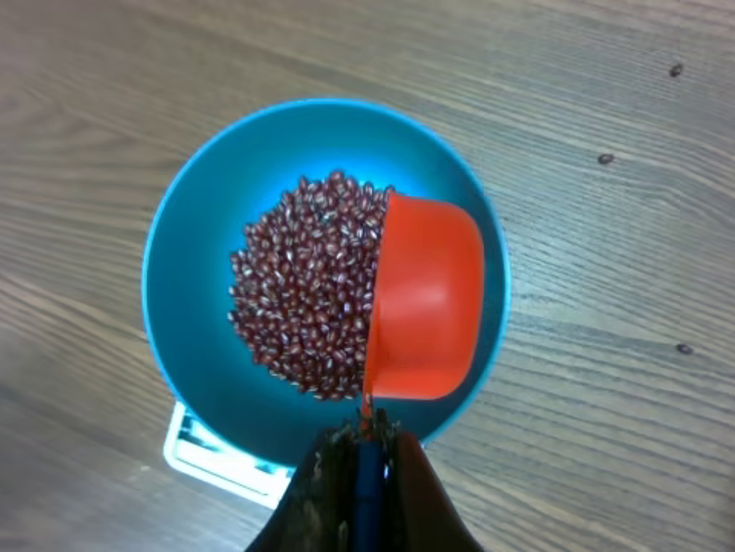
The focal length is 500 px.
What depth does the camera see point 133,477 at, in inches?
That's 13.2 in.

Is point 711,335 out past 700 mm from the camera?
No.

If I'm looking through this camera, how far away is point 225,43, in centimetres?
About 34.2 cm from the camera.

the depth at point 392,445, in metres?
I'd estimate 0.084 m.

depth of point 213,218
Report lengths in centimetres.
It's roughly 26.4 cm from the lens.

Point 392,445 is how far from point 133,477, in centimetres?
I'd say 31.7 cm.

